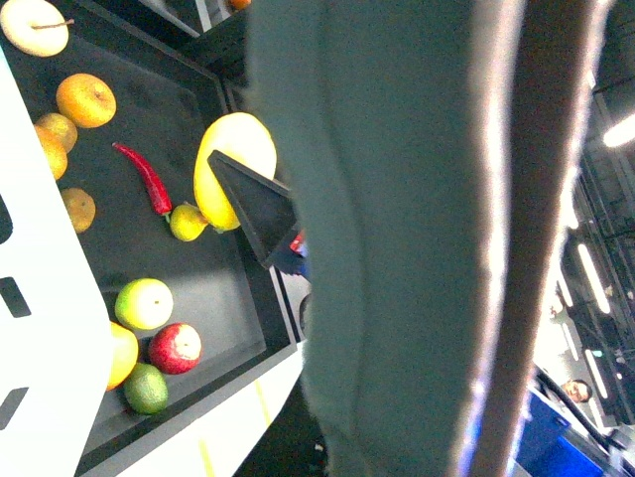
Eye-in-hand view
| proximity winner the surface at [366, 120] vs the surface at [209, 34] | the surface at [366, 120] |
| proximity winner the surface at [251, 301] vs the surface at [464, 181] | the surface at [464, 181] |
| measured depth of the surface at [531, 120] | 95 millimetres |
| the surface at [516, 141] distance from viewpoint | 98 millimetres |
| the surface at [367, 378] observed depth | 100 millimetres |
